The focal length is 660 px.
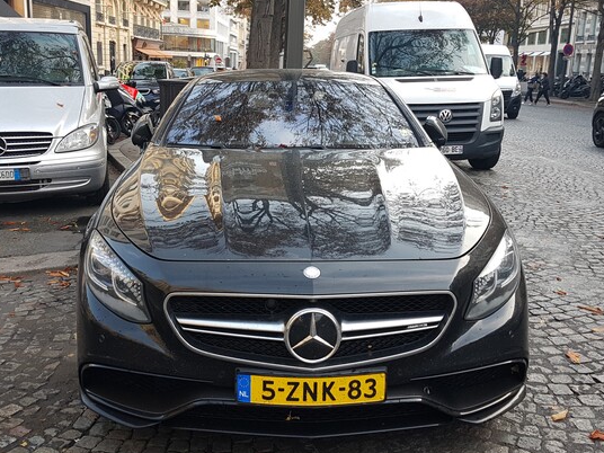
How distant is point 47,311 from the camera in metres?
4.24

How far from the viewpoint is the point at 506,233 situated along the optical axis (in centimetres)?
295

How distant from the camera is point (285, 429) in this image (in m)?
2.45

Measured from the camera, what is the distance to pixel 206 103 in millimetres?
4255

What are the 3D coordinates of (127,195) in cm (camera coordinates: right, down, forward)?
(-83, -15, 315)

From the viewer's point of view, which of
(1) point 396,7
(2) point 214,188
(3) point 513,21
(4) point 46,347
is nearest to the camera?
(2) point 214,188

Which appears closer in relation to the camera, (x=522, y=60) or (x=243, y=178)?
(x=243, y=178)

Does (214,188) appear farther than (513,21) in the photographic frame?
No

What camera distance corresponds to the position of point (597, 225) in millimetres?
6802

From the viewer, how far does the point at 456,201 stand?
10.1 feet

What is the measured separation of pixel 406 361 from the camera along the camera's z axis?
244 centimetres

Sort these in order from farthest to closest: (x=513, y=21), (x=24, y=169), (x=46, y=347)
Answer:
(x=513, y=21)
(x=24, y=169)
(x=46, y=347)

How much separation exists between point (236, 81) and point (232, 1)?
30990mm

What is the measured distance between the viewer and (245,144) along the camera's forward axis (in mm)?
3797

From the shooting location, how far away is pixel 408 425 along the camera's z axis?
2496mm

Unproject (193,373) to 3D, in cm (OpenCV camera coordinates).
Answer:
(-40, 53, 241)

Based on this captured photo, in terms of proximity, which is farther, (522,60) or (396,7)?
(522,60)

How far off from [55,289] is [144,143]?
1.21 meters

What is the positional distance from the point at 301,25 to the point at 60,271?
5.26 meters

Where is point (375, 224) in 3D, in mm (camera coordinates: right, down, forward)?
(307, -7, 2749)

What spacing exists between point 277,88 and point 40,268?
2302mm

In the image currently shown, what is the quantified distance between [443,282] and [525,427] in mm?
945

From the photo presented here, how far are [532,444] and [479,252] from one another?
0.87m
